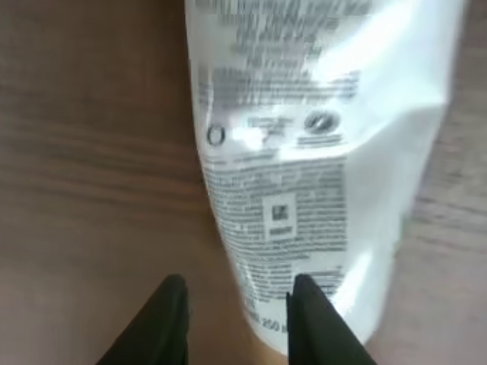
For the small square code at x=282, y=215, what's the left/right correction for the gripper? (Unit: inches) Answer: right by 0.5 in
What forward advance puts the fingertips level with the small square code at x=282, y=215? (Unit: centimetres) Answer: 3.5 cm
